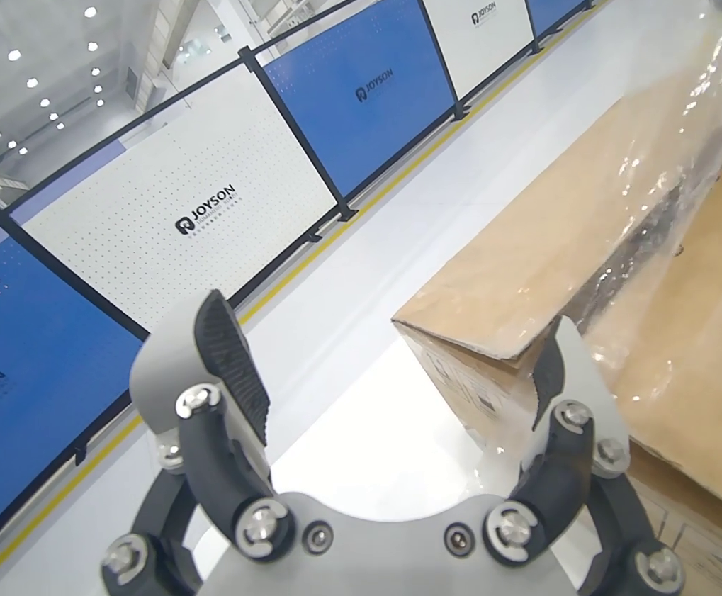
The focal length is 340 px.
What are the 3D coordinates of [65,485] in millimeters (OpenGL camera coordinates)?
(-1545, -976, -1754)

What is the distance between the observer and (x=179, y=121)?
1.80 metres

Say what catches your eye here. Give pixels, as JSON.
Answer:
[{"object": "box", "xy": [706, 366]}]

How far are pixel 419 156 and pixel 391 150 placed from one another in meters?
0.24

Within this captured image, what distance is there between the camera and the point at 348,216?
2.46 meters

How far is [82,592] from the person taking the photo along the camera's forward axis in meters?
1.18

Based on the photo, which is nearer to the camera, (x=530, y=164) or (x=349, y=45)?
(x=530, y=164)

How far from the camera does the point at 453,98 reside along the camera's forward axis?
2.70 metres

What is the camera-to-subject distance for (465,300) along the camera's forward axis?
0.18 meters

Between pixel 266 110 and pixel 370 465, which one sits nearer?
pixel 370 465

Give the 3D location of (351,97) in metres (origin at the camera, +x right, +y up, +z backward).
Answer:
(-0.064, 1.348, -2.264)

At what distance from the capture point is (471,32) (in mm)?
2615

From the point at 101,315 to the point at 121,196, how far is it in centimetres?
61.9

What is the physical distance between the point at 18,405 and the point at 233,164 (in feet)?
5.41

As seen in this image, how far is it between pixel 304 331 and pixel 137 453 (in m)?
1.00

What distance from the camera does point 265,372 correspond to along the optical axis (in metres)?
1.61

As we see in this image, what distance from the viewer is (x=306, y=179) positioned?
2.23m
